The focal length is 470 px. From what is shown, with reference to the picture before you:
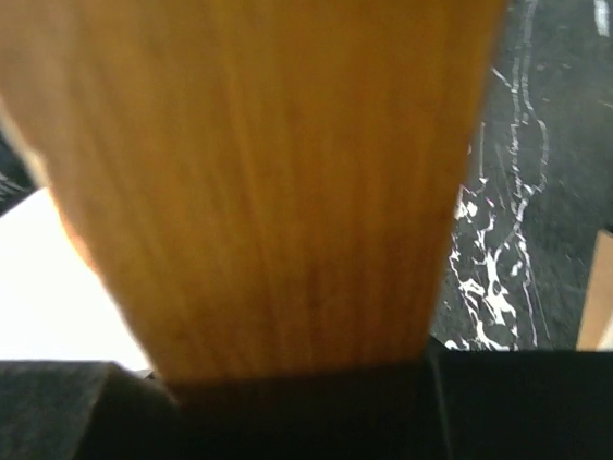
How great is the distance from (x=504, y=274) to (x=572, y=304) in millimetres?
39

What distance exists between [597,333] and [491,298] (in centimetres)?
6.7

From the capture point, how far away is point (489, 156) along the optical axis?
19.8 cm

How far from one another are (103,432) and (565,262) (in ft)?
0.602

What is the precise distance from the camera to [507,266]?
0.212 m

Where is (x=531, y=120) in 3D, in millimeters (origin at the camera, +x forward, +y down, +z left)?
(168, -41, -84)

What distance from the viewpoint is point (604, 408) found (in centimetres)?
3.0

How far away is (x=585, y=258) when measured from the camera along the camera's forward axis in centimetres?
16.6

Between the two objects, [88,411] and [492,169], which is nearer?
[88,411]

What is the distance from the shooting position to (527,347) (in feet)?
0.712

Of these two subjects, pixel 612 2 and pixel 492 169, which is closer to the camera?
pixel 612 2

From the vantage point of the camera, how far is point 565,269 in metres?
0.177

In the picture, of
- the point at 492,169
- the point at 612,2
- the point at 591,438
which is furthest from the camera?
the point at 492,169

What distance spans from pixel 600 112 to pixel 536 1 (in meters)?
0.043

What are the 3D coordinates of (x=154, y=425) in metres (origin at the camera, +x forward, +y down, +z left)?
(0.040, 0.016, 0.012)

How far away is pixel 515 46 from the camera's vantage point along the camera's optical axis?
0.535 ft

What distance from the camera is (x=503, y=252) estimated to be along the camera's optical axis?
0.690 feet

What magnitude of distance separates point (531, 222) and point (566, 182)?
1.11 inches

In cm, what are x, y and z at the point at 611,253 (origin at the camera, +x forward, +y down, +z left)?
(15.0, 0.8, -10.4)

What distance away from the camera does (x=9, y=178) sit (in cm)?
30.6

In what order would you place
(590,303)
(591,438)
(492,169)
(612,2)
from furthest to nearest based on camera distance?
(492,169) > (590,303) > (612,2) > (591,438)

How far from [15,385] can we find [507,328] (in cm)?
23.1

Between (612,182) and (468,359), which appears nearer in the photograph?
(468,359)
